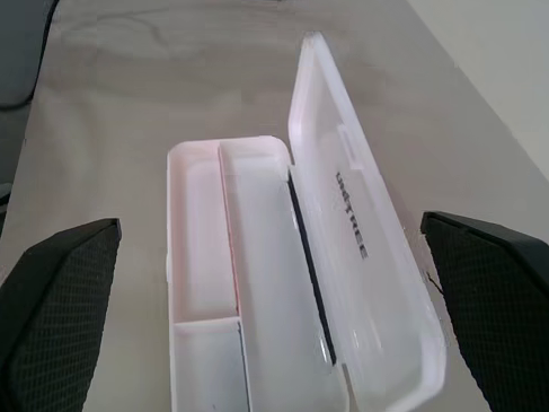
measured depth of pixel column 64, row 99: 0.365m.
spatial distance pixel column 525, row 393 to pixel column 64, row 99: 0.384m.
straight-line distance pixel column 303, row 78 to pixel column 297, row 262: 0.120m.
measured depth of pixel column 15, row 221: 0.291m.
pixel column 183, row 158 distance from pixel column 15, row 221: 0.126m.
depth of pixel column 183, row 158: 0.333m.
